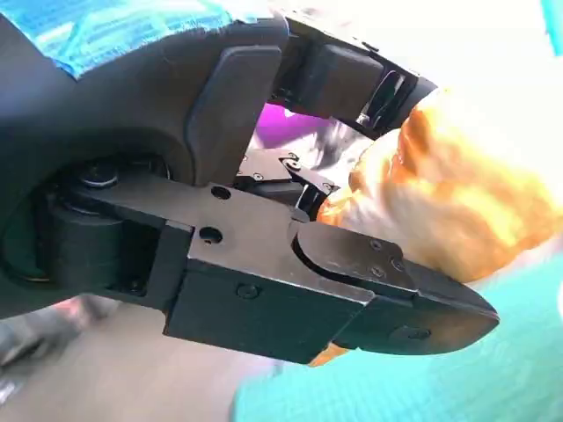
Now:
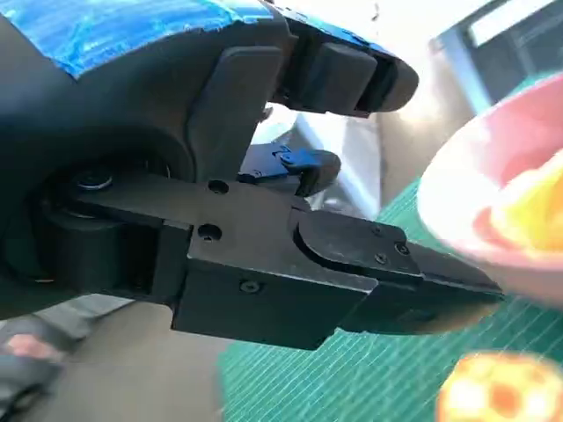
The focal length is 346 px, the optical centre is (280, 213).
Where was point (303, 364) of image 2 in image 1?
out of view
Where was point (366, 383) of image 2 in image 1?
out of view
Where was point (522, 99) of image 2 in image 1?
out of view
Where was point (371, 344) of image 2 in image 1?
out of view
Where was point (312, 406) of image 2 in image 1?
out of view
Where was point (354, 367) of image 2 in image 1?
out of view
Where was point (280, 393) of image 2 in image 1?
out of view
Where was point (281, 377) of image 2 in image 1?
out of view
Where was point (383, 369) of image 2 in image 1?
out of view
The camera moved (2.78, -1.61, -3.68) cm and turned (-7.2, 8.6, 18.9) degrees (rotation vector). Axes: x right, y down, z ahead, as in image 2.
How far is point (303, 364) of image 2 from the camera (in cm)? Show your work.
Same point in image 1: out of view, so can't triangulate
Depth ≈ 35.4 cm
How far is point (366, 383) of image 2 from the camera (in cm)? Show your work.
Same point in image 1: out of view, so can't triangulate
Depth ≈ 29.1 cm
